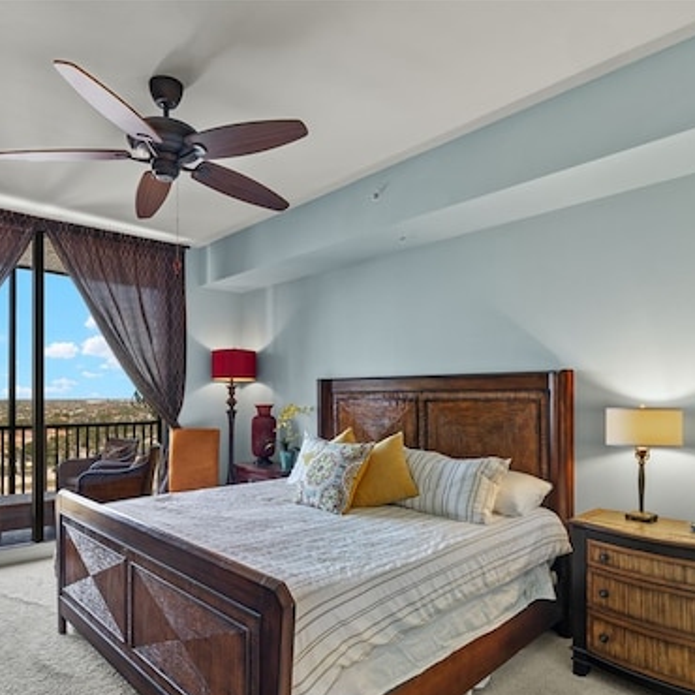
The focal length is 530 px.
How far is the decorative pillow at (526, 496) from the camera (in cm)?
297.1
